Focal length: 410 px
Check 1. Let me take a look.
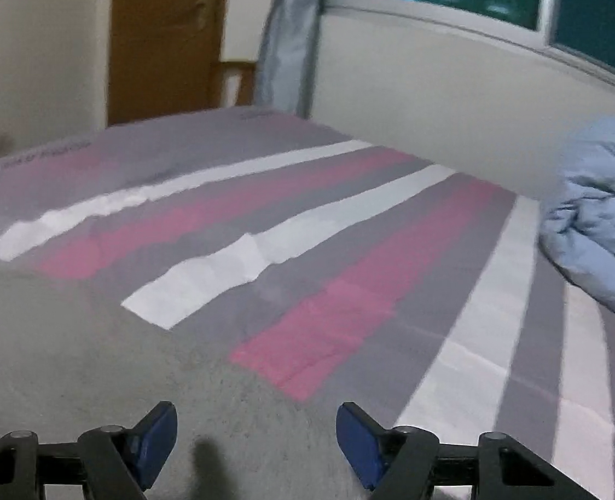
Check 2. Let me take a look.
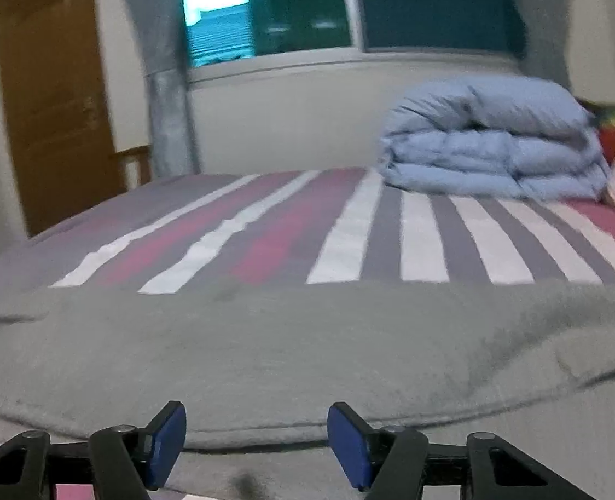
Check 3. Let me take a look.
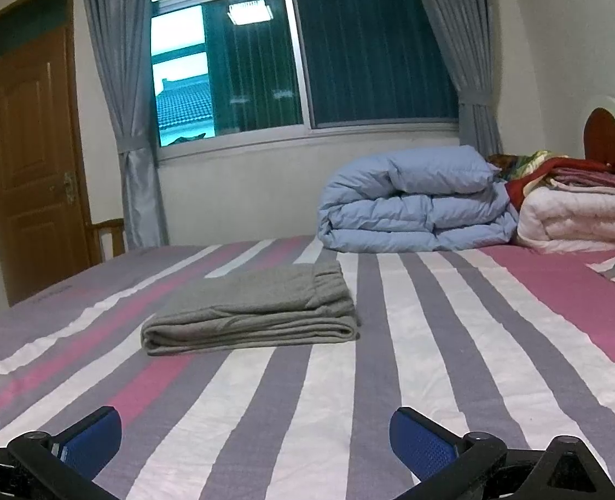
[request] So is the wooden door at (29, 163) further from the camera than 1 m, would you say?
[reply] yes
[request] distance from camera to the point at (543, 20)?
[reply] 1.491 m
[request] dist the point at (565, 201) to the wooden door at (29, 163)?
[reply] 2.504 m
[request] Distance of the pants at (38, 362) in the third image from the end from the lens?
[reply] 0.198 m
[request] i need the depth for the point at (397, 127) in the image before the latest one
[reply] 0.831 m
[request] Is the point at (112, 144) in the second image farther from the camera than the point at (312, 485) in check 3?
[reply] yes
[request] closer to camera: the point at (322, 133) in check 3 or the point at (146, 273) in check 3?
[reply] the point at (146, 273) in check 3
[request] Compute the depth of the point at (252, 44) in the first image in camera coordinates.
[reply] 1.469 m
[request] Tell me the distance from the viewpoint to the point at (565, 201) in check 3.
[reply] 0.888 m
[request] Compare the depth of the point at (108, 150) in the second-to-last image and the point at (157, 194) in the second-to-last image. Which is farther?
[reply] the point at (108, 150) in the second-to-last image
